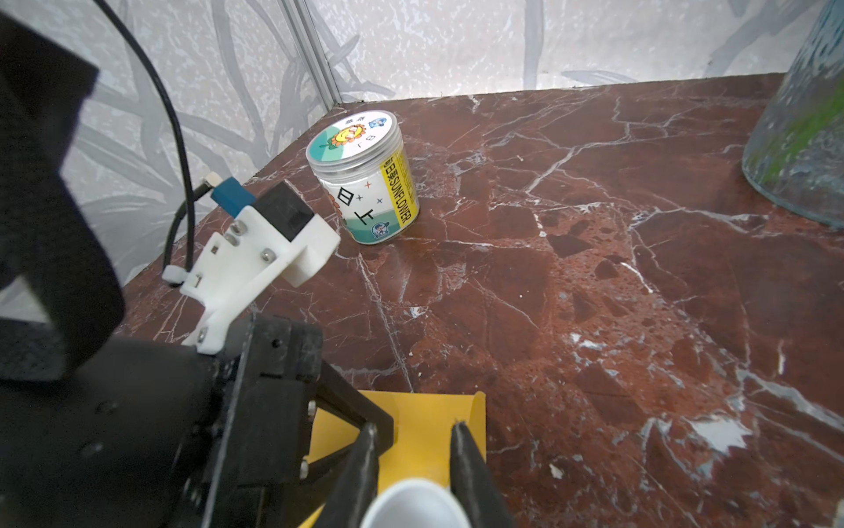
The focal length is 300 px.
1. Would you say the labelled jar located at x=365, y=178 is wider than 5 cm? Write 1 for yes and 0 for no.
1
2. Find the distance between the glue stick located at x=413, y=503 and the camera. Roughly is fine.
approximately 6 cm
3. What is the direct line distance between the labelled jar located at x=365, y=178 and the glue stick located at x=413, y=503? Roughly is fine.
approximately 21 cm
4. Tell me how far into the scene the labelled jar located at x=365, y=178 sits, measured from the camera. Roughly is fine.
approximately 24 cm
